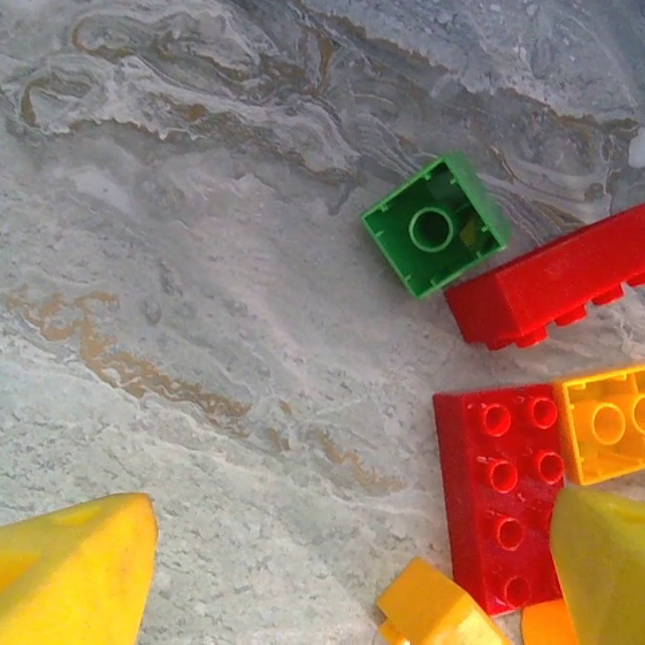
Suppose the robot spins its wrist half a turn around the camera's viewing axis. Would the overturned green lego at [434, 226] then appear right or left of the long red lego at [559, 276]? Right.
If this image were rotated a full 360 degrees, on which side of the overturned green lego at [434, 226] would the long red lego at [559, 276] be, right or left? Right.
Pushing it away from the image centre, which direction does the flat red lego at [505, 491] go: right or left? Right.
